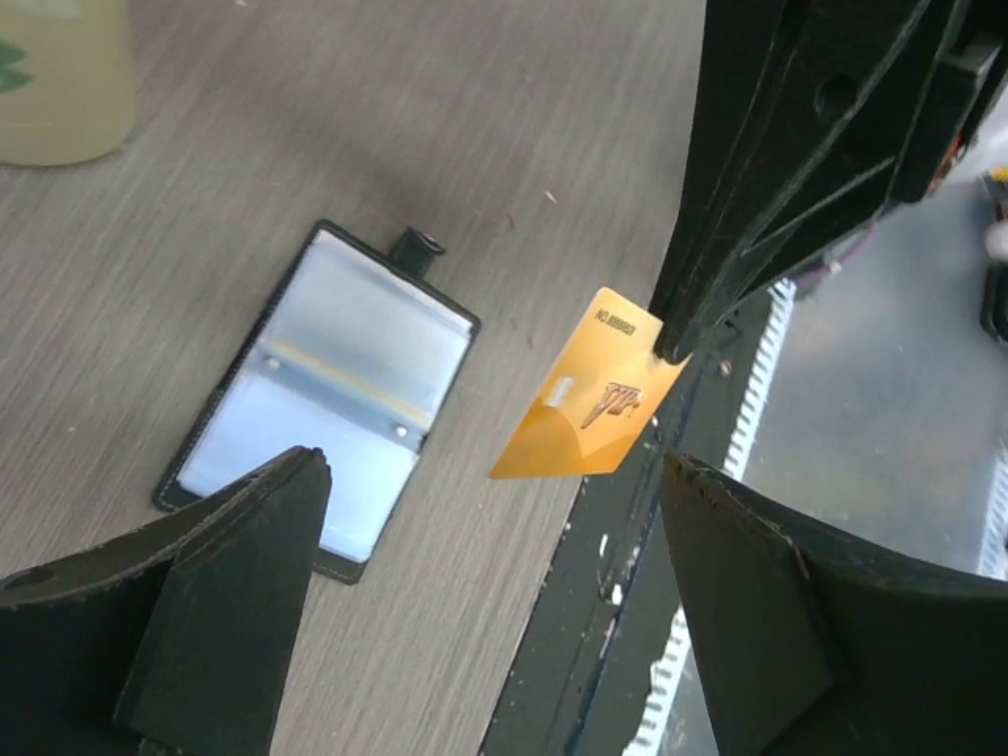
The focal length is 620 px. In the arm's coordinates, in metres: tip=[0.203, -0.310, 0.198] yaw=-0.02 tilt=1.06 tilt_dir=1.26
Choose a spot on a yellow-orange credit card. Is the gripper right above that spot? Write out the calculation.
Yellow-orange credit card: at (607, 385)
Going straight down, the gripper lands at: (490, 457)
Offset right in the picture ≈ 0.036 m
Offset up in the picture ≈ 0.020 m
Picture right, in the arm's axes = (cos(yaw), sin(yaw)) = (cos(-0.02), sin(-0.02)) = (1.000, -0.020)
Picture up, in the arm's axes = (-sin(yaw), cos(yaw)) = (0.020, 1.000)
Move = offset right × picture right + offset up × picture up = 0.036 × (1.000, -0.020) + 0.020 × (0.020, 1.000) = (0.036, 0.019) m
Target = tip + move = (0.203, -0.310) + (0.036, 0.019) = (0.239, -0.291) m
Length of the move = √(0.036² + 0.019²) = 0.041 m
Lined up (within 0.02 m)? 0.041 ≥ 0.02, so no
